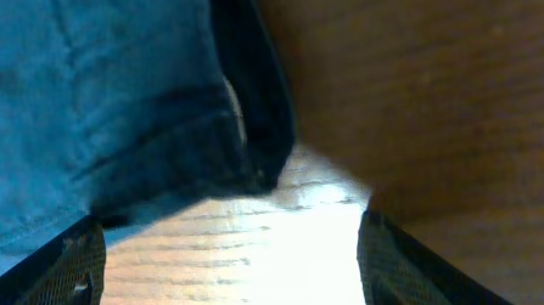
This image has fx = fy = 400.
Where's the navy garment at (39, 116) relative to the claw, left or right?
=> Left.
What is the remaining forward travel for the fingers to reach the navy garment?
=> Approx. 4.0cm.
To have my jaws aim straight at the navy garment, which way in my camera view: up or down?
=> Up.
